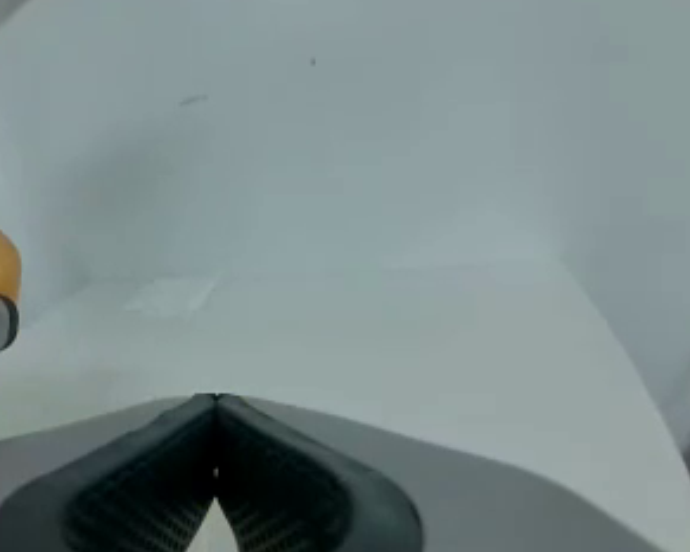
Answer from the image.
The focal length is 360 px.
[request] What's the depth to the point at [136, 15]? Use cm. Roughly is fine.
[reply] 36
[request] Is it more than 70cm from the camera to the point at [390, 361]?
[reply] no
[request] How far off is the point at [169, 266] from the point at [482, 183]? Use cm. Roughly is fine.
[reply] 49
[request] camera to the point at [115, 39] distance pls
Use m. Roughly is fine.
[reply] 0.38
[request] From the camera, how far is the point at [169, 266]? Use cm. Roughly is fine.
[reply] 56
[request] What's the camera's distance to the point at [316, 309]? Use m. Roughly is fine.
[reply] 0.45
